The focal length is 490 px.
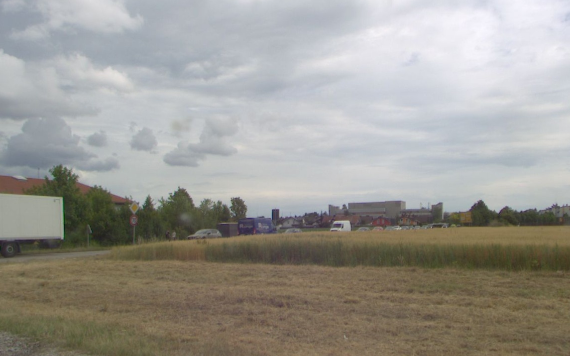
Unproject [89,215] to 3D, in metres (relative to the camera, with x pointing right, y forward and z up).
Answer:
(-20.48, 51.77, -3.83)

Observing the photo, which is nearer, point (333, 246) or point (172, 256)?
point (333, 246)

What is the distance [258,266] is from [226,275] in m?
3.04

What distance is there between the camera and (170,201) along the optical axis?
65.0 metres

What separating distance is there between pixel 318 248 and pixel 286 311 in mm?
11627

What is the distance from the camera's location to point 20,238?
32.5 meters

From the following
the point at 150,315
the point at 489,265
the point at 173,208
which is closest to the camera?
the point at 150,315

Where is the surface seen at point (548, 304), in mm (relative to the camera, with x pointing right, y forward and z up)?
(5373, 9606, -2462)

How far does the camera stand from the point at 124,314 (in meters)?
9.04

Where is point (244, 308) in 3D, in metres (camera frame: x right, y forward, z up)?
(-0.80, 9.39, -2.44)

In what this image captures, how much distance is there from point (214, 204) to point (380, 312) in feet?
222

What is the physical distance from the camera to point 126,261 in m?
21.9

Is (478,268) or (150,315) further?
(478,268)

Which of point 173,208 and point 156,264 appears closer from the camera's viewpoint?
point 156,264

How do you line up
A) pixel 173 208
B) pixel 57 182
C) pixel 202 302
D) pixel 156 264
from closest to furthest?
pixel 202 302 < pixel 156 264 < pixel 57 182 < pixel 173 208

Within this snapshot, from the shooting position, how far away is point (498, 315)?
8463 mm

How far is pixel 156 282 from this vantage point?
14.7m

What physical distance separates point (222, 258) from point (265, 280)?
27.6 ft

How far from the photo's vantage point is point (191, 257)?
2276cm

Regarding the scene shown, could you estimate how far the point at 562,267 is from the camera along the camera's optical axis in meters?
16.1

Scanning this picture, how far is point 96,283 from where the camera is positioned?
14143 millimetres

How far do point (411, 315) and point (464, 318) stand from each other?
93 cm

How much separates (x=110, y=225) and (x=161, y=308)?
46.5 m
